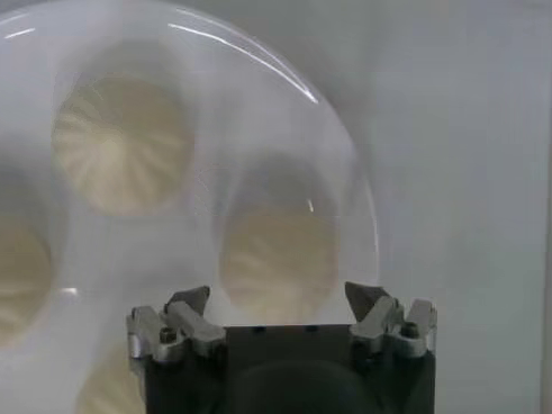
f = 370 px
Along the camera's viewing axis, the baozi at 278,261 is 10.5 in out.
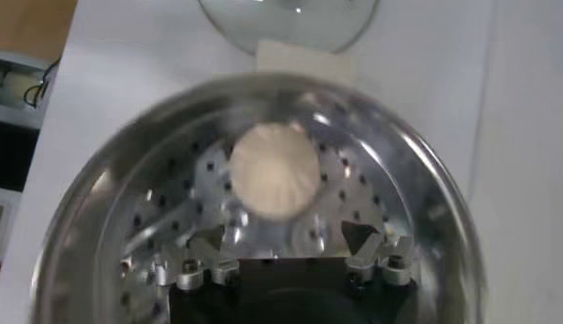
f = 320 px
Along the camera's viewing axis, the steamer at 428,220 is 9.7 in out.
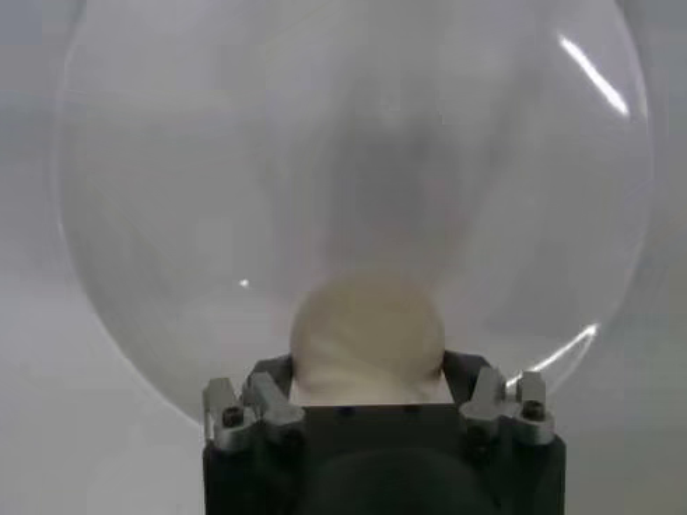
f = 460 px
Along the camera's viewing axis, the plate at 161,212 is 9.9 in out.
